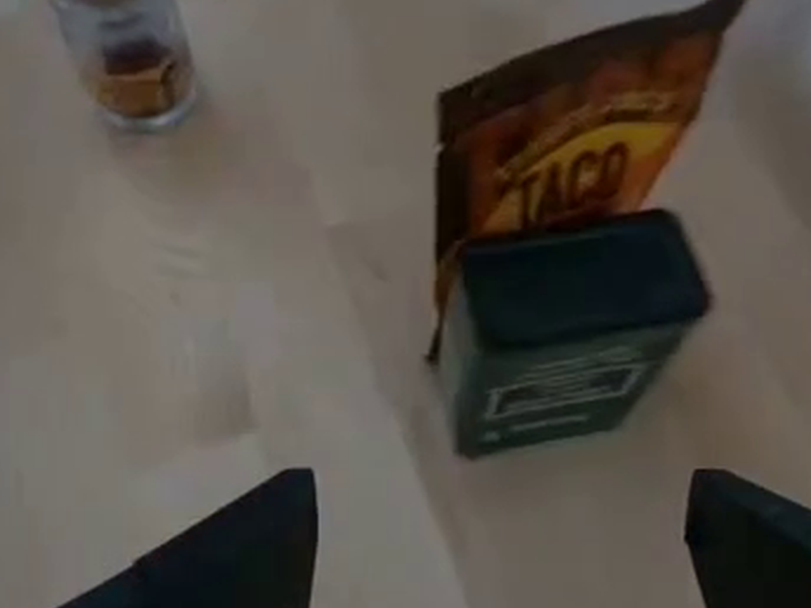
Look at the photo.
Query: What translation, sideways and vertical only, points the jaws at the brown taco pouch at (578, 140)?
Result: For the TCP to aim directly at the brown taco pouch at (578, 140), the required in-plane correction is 24 mm right and 43 mm up.
Query: How far to the side of the end effector does the small dark box at (578, 331) lie?
Result: The horizontal offset in the image from the tool tip to the small dark box at (578, 331) is 23 mm right.
Query: From the tips of the fingers, how far forward along the approach axis is the brown taco pouch at (578, 140)?
Result: Along the gripper's pointing direction, the brown taco pouch at (578, 140) lies ahead of the fingertips by 91 mm.
Query: What is the distance between the camera and the small dark box at (578, 331)?
Result: The range from the camera to the small dark box at (578, 331) is 176 mm.
